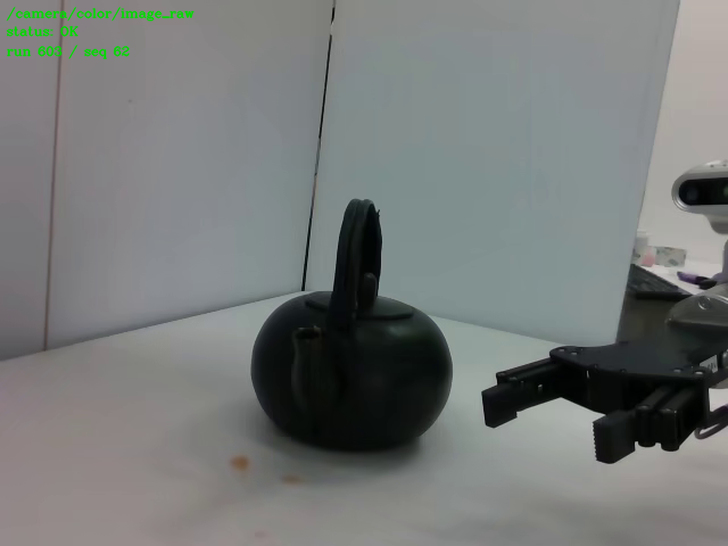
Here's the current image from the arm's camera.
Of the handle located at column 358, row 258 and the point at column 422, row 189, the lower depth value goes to the handle located at column 358, row 258.
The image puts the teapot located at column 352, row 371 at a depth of 16.2 in.
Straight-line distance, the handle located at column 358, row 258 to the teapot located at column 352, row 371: 2.7 in.
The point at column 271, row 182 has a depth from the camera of 32.7 in.
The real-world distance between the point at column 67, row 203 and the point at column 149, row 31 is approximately 6.6 in.
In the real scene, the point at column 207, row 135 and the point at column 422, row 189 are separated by 11.2 in, point to point.
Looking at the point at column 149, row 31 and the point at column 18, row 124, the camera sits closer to the point at column 18, row 124.
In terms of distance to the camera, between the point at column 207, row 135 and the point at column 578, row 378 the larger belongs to the point at column 207, row 135.
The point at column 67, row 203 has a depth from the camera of 22.5 in.
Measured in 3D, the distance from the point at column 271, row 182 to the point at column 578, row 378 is 21.2 in.
